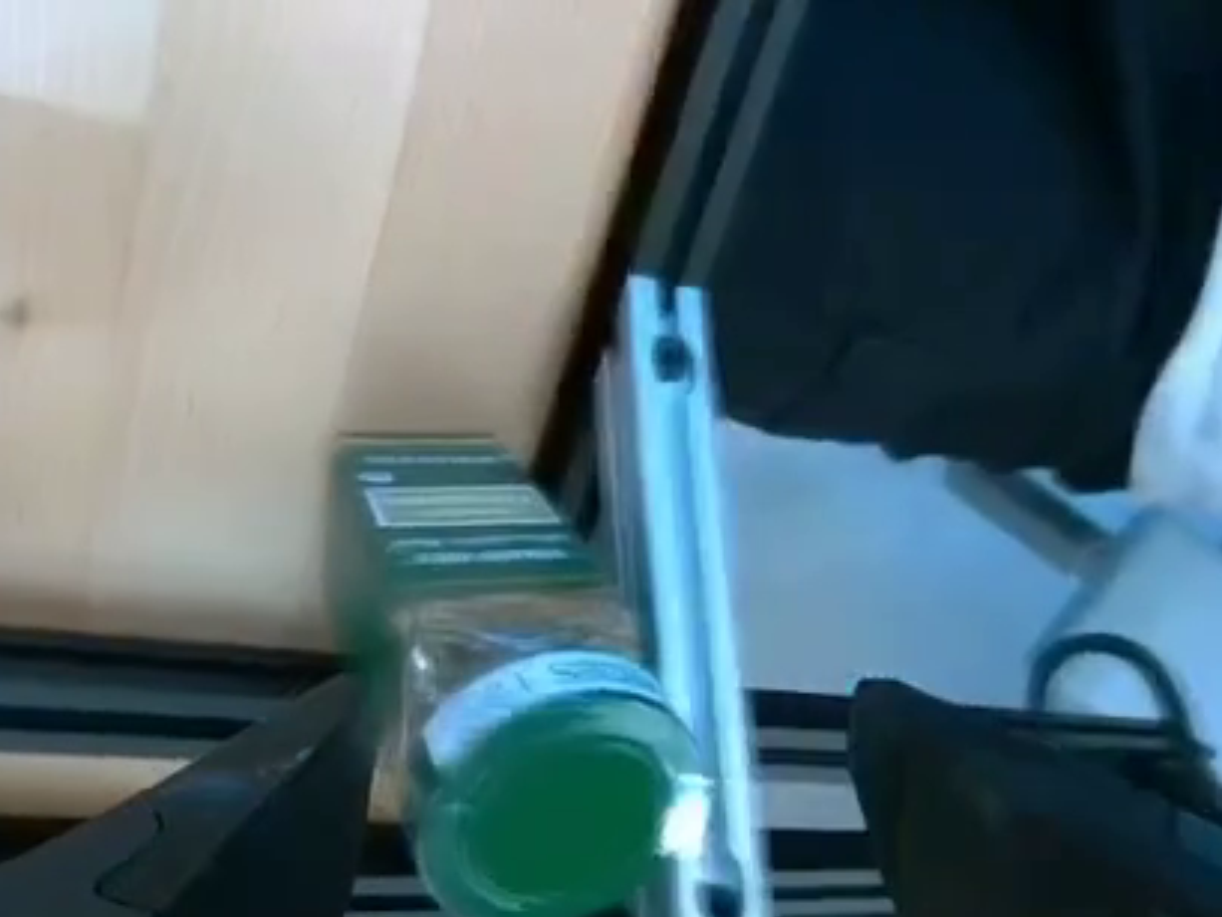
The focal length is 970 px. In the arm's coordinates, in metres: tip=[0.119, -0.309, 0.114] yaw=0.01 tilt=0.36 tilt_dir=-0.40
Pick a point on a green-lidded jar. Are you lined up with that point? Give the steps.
Green-lidded jar: at (443, 628)
Going straight down, the gripper lands at: (360, 386)
Gap right in the picture ≈ 0.000 m
Gap up in the picture ≈ -0.024 m
Picture right, in the arm's axes = (cos(yaw), sin(yaw)) = (cos(0.01), sin(0.01)) = (1.000, 0.010)
Picture up, in the arm's axes = (-sin(yaw), cos(yaw)) = (-0.010, 1.000)
Move = gap right · picture right + gap up · picture up = 0.000 · (1.000, 0.010) + (-0.024) · (-0.010, 1.000) = (0.000, -0.024) m
New position = tip + move = (0.119, -0.309) + (0.000, -0.024) = (0.119, -0.333) m
Distance to move = √(0.000² + (-0.024)²) = 0.024 m
Lined up (within 0.02 m)? 0.024 ≥ 0.02, so no
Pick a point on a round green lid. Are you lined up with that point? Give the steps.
Round green lid: at (542, 816)
Going straight down, the gripper lands at: (360, 386)
Gap right in the picture ≈ 0.007 m
Gap up in the picture ≈ -0.040 m
Picture right, in the arm's axes = (cos(yaw), sin(yaw)) = (cos(0.01), sin(0.01)) = (1.000, 0.010)
Picture up, in the arm's axes = (-sin(yaw), cos(yaw)) = (-0.010, 1.000)
Move = gap right · picture right + gap up · picture up = 0.007 · (1.000, 0.010) + (-0.040) · (-0.010, 1.000) = (0.007, -0.040) m
New position = tip + move = (0.119, -0.309) + (0.007, -0.040) = (0.126, -0.349) m
Distance to move = √(0.007² + (-0.040)²) = 0.041 m
Lined up (within 0.02 m)? 0.041 ≥ 0.02, so no
